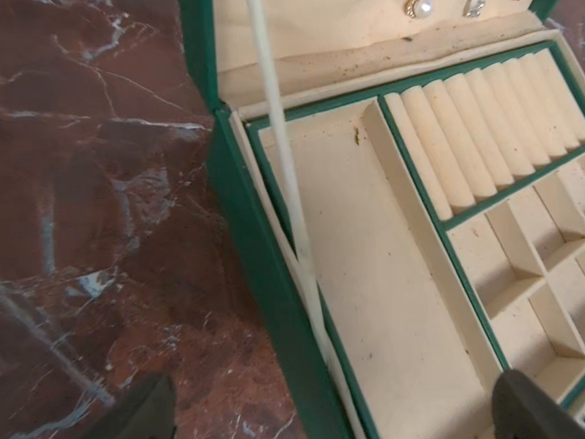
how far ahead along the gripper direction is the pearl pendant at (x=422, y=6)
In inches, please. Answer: 5.6
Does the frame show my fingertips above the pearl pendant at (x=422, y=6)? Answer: no
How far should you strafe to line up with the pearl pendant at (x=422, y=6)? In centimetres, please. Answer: 4.6 right
